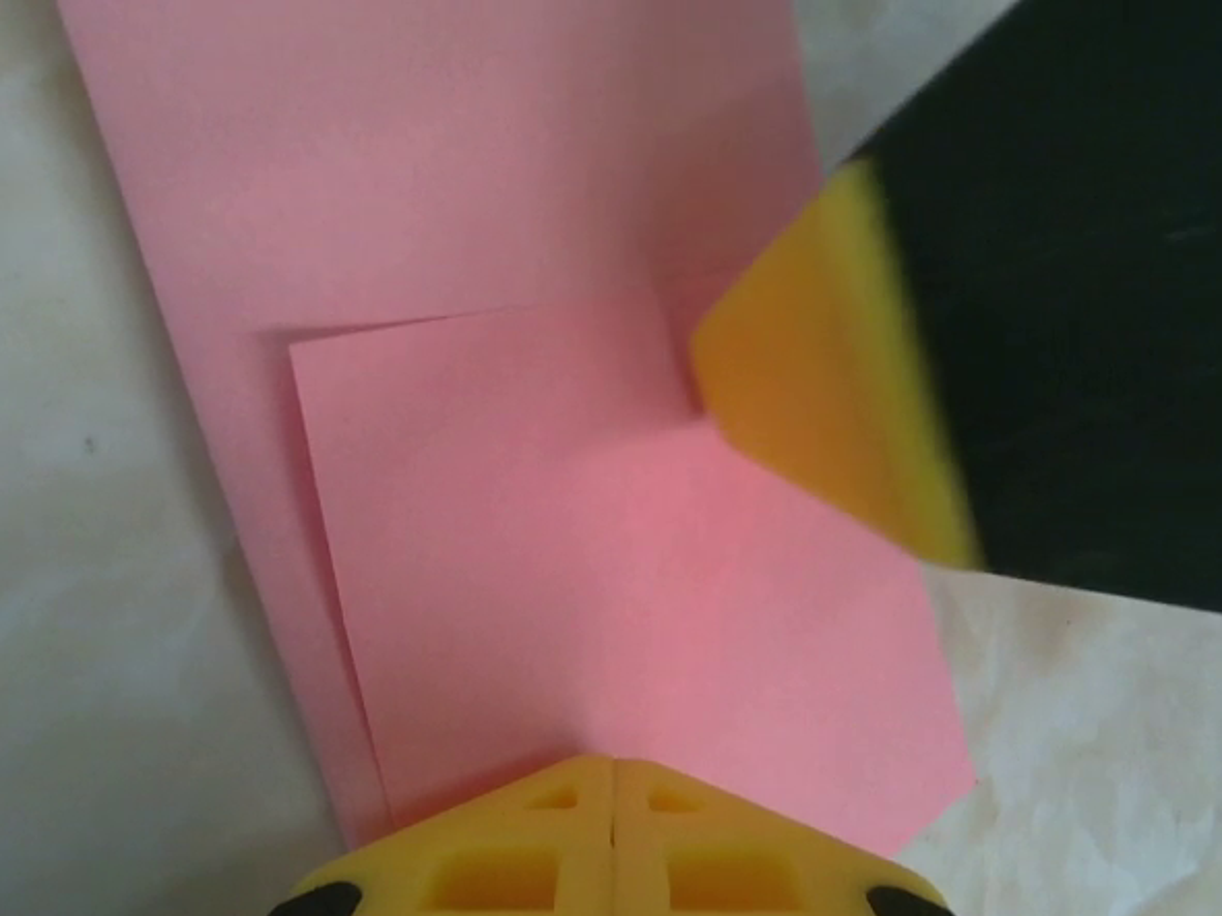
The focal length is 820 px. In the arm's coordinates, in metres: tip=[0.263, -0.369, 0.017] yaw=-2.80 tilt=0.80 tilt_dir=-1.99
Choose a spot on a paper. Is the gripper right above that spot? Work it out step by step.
Paper: pixel (571, 577)
Going straight down, the gripper lands at: (601, 795)
Error right in the image ≈ -0.006 m
Error up in the image ≈ 0.025 m
Image right, in the arm's axes = (cos(yaw), sin(yaw)) = (cos(-2.80), sin(-2.80)) = (-0.942, -0.335)
Image up, in the arm's axes = (-sin(yaw), cos(yaw)) = (0.335, -0.942)
Move = error right * image right + error up * image up = -0.006 * (-0.942, -0.335) + 0.025 * (0.335, -0.942) = (0.014, -0.022) m
Goal = tip + move = (0.263, -0.369) + (0.014, -0.022) = (0.277, -0.391) m
Distance to move = sqrt(0.014^2 + (-0.022)^2) = 0.026 m
Lined up (within 0.02 m)? 0.026 >= 0.02, so no
